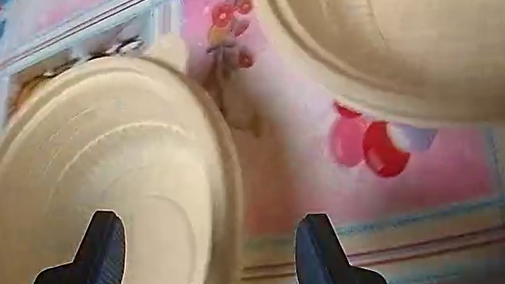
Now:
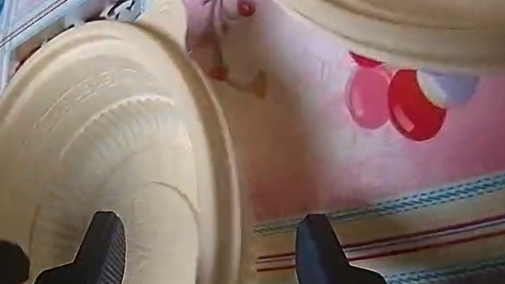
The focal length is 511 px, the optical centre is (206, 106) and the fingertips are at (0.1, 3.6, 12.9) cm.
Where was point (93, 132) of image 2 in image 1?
[97, 151]
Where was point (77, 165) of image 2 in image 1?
[79, 181]
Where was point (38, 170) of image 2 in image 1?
[42, 185]
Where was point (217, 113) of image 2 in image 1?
[223, 135]
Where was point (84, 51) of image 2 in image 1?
[98, 80]
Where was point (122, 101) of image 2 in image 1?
[126, 125]
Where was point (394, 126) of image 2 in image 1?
[367, 166]
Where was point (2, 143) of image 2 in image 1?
[11, 158]
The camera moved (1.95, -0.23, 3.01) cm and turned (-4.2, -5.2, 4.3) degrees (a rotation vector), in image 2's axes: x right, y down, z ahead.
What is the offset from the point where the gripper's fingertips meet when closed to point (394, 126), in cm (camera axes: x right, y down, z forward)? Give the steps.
Same point in image 1: (367, 166)
Lens distortion: small
Without the rotation = (367, 166) rotated by (4.2, 5.2, -4.3) degrees = (421, 115)
Parallax in x = 421 - 394 = 27 px
Pixels from centre = 421 - 206 = 215 px
Depth = (focal length × move right - pixels from centre × move ahead) / parallax = (511 × 1.95 - 215 × 3.01) / 27 = (996.45 - 647.15) / 27 = 349.3 / 27 = 12.9 cm
Right of the camera ≈ 5.0 cm
Down from the camera ≈ 0.5 cm
From the fingertips = (right, down, depth) - fingertips = (5.0, 0.5, 12.9) - (0.1, 3.6, 12.9) = (4.9, -3.1, 0.0) cm
Between the fingers? no
